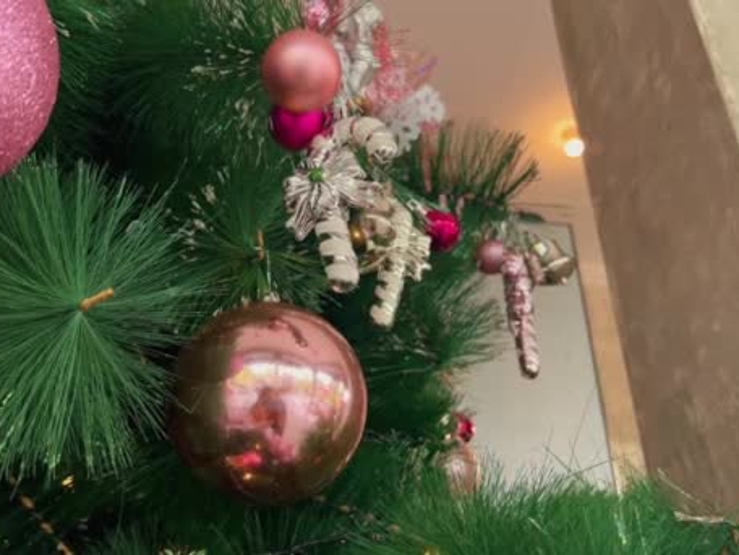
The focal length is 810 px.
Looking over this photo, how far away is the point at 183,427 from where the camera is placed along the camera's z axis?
339 millimetres

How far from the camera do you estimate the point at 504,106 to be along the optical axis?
128 cm

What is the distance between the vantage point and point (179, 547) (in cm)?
38

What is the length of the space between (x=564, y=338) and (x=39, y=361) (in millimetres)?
1208

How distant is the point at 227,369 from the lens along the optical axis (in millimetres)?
335

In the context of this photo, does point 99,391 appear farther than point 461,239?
No

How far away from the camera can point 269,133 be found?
1.44 feet

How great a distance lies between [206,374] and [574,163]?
1140 millimetres

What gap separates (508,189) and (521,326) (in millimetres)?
130

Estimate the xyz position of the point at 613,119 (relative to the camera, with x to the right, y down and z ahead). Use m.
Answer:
(0.20, -0.13, 0.67)

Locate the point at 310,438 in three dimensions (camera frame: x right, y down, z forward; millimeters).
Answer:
(-24, 66, 334)

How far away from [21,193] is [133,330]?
68 millimetres

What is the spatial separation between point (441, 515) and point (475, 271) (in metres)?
0.35

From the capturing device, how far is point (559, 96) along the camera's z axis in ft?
4.13

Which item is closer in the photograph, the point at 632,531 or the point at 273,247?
the point at 632,531

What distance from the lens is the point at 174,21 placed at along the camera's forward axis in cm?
40

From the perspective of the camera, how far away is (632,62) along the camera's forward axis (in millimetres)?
646

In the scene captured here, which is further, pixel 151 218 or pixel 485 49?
pixel 485 49

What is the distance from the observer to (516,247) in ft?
2.06

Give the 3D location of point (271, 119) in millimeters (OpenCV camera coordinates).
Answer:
(-48, -77, 394)

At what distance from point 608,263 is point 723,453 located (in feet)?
0.66

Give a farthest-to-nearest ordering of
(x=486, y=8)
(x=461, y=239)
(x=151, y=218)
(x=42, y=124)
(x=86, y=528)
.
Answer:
1. (x=486, y=8)
2. (x=461, y=239)
3. (x=86, y=528)
4. (x=151, y=218)
5. (x=42, y=124)

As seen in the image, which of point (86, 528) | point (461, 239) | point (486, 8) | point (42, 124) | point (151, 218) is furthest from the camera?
point (486, 8)
